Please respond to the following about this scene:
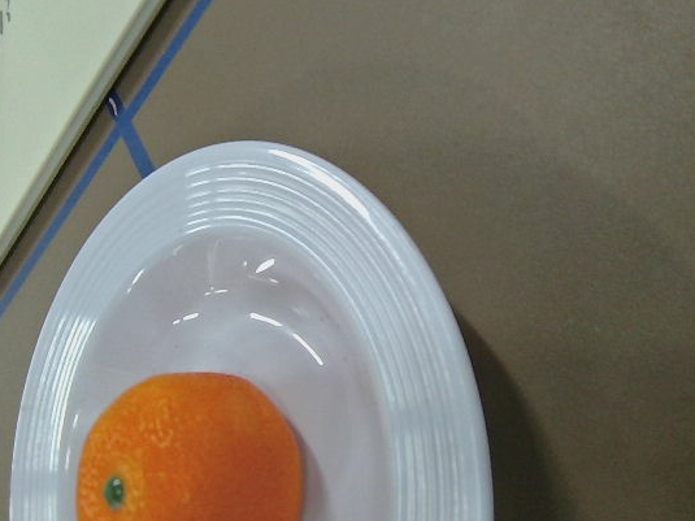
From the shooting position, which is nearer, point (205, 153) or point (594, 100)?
point (594, 100)

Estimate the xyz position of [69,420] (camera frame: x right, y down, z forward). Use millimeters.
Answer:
(-112, 64, 240)

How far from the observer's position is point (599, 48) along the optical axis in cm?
17.4

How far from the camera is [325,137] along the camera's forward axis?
23.4cm

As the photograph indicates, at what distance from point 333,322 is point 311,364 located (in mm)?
21

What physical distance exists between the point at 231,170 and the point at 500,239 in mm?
89

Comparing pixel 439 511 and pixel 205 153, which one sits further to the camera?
pixel 205 153

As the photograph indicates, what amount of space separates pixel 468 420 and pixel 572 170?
0.269 ft

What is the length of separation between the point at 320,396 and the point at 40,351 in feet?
0.441

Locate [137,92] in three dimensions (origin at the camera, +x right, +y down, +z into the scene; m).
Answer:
(-0.113, -0.090, 0.325)

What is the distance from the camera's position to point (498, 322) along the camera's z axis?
0.580ft

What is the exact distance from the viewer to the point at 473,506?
129 millimetres

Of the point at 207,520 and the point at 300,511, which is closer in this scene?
the point at 207,520

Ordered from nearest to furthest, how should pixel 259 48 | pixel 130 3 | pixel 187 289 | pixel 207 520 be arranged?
pixel 207 520
pixel 187 289
pixel 259 48
pixel 130 3

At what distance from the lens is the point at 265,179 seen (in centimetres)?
18.8

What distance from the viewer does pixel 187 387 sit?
179mm

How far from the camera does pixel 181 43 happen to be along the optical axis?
30.7cm

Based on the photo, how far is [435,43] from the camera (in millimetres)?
211

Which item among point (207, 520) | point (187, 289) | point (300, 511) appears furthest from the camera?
point (187, 289)

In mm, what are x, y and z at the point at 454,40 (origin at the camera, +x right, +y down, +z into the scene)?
(36, -75, 206)

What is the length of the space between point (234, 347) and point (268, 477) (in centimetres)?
5.6

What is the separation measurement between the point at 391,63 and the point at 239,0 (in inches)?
4.11

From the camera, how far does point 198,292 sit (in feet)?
0.728
